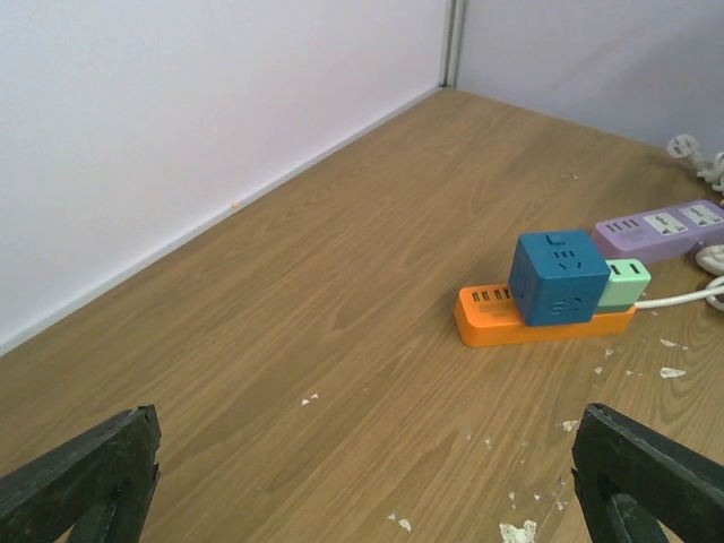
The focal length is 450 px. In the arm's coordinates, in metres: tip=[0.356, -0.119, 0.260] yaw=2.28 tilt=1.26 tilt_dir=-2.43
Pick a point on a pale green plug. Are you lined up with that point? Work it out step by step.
Pale green plug: pixel (629, 277)
Going straight down, the gripper lands: below the image
Gap right in the image ≈ 0.218 m
Gap up in the image ≈ 0.217 m
Image right, in the arm's axes = (cos(yaw), sin(yaw)) = (cos(2.28), sin(2.28)) = (-0.651, 0.759)
Image up, in the arm's axes = (-sin(yaw), cos(yaw)) = (-0.759, -0.651)
Move = gap right × image right + gap up × image up = 0.218 × (-0.651, 0.759) + 0.217 × (-0.759, -0.651) = (-0.307, 0.024) m
Target = tip + move = (0.356, -0.119) + (-0.307, 0.024) = (0.049, -0.095) m
Distance to move = √((-0.307)² + 0.024²) = 0.308 m
Lined up (within 0.02 m)? 0.308 ≥ 0.02, so no
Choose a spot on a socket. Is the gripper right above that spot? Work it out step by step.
Socket: pixel (489, 319)
Going straight down, the gripper lands: below the image
Gap right in the image ≈ 0.107 m
Gap up in the image ≈ 0.214 m
Image right, in the arm's axes = (cos(yaw), sin(yaw)) = (cos(2.28), sin(2.28)) = (-0.651, 0.759)
Image up, in the arm's axes = (-sin(yaw), cos(yaw)) = (-0.759, -0.651)
Move = gap right × image right + gap up × image up = 0.107 × (-0.651, 0.759) + 0.214 × (-0.759, -0.651) = (-0.232, -0.058) m
Target = tip + move = (0.356, -0.119) + (-0.232, -0.058) = (0.124, -0.177) m
Distance to move = √((-0.232)² + (-0.058)²) = 0.239 m
Lined up (within 0.02 m)? 0.239 ≥ 0.02, so no
